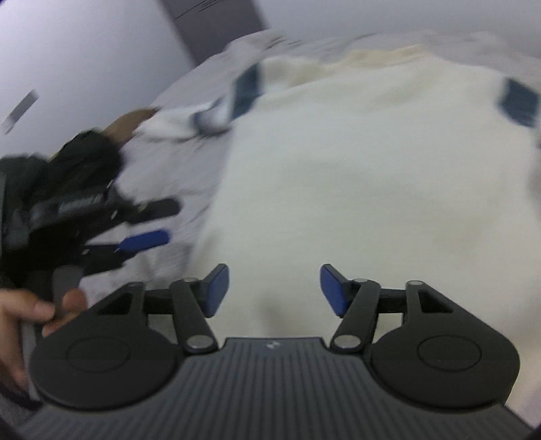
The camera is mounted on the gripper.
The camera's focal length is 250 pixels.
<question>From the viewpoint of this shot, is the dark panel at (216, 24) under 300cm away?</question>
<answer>yes</answer>
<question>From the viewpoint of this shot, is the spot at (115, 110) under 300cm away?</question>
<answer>yes</answer>
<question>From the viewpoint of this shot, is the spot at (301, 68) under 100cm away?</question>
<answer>yes</answer>
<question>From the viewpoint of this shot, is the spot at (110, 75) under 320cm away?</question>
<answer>yes</answer>
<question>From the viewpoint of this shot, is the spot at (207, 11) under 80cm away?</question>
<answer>no</answer>
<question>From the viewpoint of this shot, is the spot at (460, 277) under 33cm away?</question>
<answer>yes</answer>
